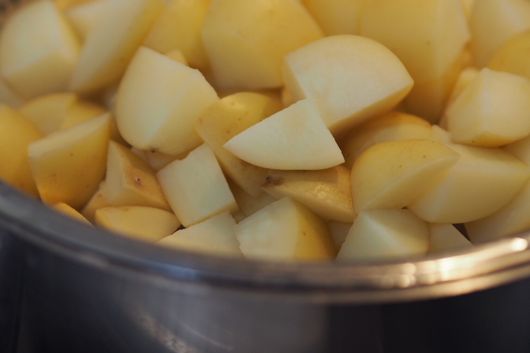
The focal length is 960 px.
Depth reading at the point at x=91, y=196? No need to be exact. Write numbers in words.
thirty-one centimetres
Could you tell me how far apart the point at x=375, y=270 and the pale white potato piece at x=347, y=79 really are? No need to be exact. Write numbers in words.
eight centimetres
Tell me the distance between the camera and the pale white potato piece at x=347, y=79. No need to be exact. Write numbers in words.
twenty-nine centimetres
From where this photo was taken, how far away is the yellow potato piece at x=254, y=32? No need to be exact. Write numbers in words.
thirty-one centimetres
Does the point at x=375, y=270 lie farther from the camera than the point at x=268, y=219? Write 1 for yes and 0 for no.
0
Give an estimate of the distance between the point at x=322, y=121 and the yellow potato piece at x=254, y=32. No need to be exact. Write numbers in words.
four centimetres
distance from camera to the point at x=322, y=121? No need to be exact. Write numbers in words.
twenty-eight centimetres
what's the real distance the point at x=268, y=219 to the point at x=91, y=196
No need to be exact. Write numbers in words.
seven centimetres
